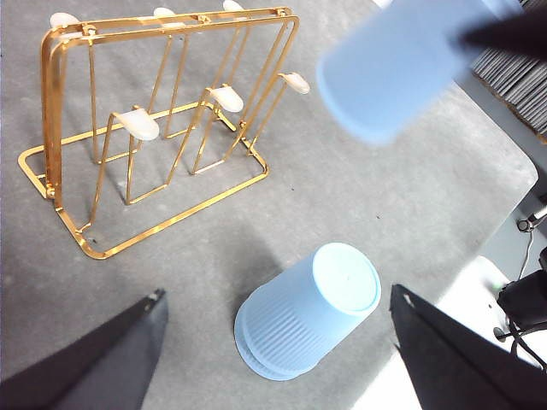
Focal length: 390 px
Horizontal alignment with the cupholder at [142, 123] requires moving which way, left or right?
Should be left.
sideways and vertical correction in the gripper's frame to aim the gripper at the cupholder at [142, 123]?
The gripper should go 0.090m left and 0.033m up.
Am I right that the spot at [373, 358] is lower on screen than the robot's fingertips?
Yes.
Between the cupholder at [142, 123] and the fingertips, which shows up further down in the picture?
In the picture, the fingertips appear further down.
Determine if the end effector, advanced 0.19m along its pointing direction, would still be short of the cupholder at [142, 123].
no
